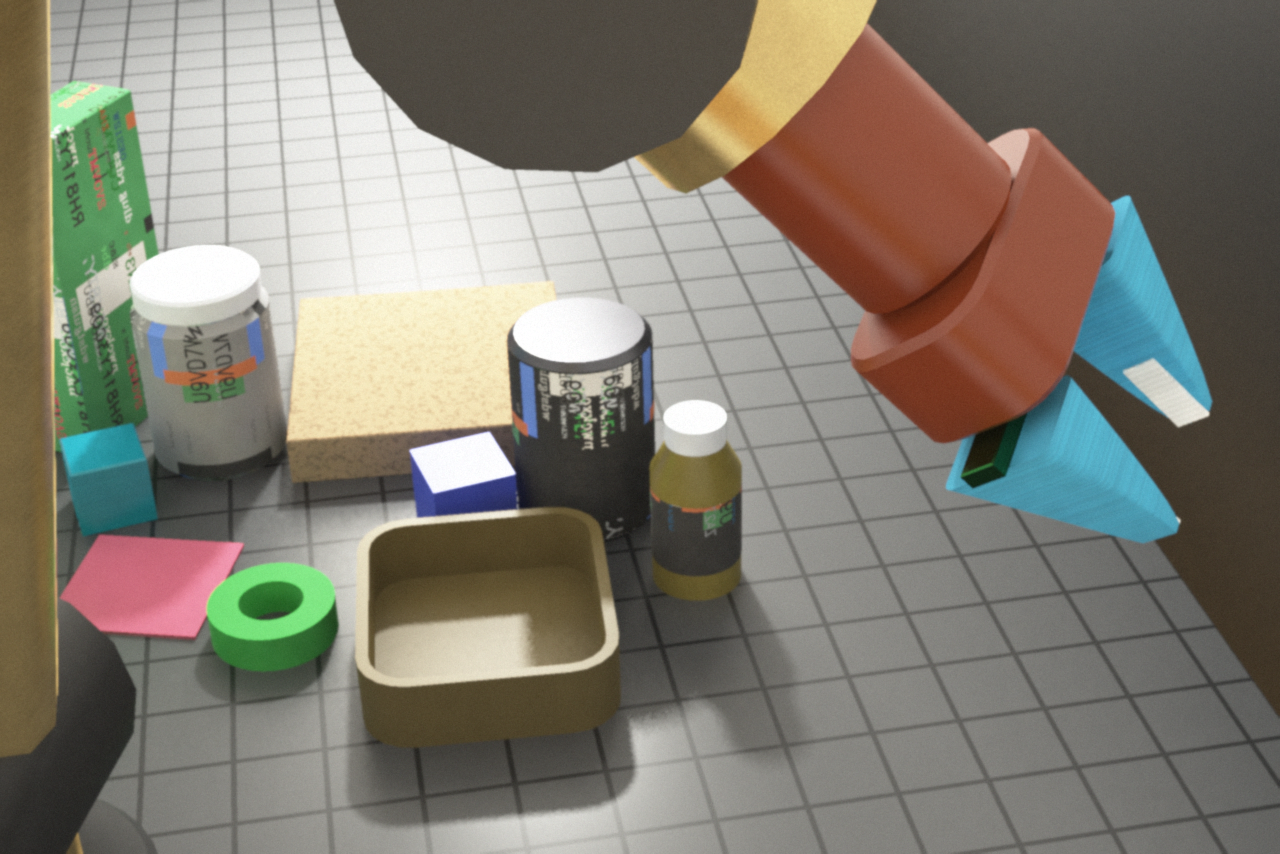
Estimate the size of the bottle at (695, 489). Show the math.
Actual size ≈ 10.1 cm
Edges: (695, 401), (695, 600)
Apparent size = 600 − 401 = 199 px
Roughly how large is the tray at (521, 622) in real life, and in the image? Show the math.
Actual size ≈ 12.0 cm
Edges: (356, 638), (615, 614)
Apparent size = √((615 − 356)² + (638 − 614)²) = 260 px
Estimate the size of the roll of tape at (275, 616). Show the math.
Actual size ≈ 6.1 cm
Edges: (209, 627), (336, 606)
Apparent size = √((336 − 209)² + (627 − 606)²) = 129 px
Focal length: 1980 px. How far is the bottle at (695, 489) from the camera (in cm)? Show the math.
Distance = focal length × actual size / apparent size = 1980 × 10.1 / 199 = 100.5 cm
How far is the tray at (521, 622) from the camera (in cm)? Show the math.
Distance = focal length × actual size / apparent size = 1980 × 12.0 / 260 = 91.4 cm
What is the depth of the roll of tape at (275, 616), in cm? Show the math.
Distance = focal length × actual size / apparent size = 1980 × 6.1 / 129 = 93.6 cm
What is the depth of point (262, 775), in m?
0.885
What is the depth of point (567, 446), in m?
0.994
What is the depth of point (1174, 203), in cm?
117.0
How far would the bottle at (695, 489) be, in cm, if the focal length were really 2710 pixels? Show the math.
Distance = focal length × actual size / apparent size = 2710 × 10.1 / 199 = 137.5 cm
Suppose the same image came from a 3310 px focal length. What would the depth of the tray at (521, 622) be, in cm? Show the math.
Distance = focal length × actual size / apparent size = 3310 × 12.0 / 260 = 152.8 cm
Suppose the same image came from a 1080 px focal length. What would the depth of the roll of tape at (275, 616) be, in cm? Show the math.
Distance = focal length × actual size / apparent size = 1080 × 6.1 / 129 = 51.1 cm
